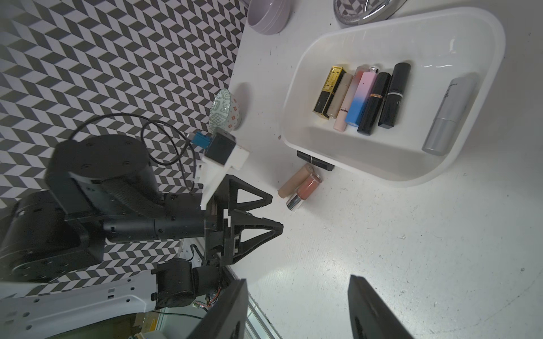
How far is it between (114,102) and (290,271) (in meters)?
0.58

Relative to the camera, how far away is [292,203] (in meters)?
0.34

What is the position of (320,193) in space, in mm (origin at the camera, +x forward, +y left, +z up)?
(321, -57, -25)

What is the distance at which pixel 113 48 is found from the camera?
462mm

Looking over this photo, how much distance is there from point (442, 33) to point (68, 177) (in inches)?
14.95

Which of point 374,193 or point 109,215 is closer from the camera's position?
point 109,215

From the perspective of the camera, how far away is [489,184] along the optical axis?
0.19m

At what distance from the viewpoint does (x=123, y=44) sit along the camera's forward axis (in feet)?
1.54

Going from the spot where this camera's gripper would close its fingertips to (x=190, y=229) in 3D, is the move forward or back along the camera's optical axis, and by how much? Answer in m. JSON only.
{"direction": "forward", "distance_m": 0.133}

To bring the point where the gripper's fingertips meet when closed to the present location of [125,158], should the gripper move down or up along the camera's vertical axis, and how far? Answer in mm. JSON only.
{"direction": "up", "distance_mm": 68}

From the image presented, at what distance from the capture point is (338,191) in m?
0.30

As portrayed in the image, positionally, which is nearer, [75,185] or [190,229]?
[75,185]

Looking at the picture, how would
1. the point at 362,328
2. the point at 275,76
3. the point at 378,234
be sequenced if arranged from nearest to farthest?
the point at 362,328
the point at 378,234
the point at 275,76

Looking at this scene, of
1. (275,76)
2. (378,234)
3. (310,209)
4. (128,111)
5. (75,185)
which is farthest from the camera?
(128,111)

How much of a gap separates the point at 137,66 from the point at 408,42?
61.6 cm

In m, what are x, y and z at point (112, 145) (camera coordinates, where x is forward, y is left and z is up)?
(0.179, 0.165, 0.029)

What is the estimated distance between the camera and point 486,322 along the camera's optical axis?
0.584ft

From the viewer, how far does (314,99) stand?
13.90 inches

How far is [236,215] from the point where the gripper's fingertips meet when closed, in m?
0.15

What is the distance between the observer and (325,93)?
316mm

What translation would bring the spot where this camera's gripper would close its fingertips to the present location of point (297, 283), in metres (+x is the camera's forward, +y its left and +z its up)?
(0.231, -0.018, -0.119)

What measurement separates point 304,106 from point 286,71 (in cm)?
13.9

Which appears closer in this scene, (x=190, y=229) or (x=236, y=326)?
(x=236, y=326)

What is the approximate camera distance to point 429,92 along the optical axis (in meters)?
0.23

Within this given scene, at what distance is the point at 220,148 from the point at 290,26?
1.294 feet

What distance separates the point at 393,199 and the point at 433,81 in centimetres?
14.4

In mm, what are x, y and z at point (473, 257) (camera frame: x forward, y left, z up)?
(190, -187, -75)
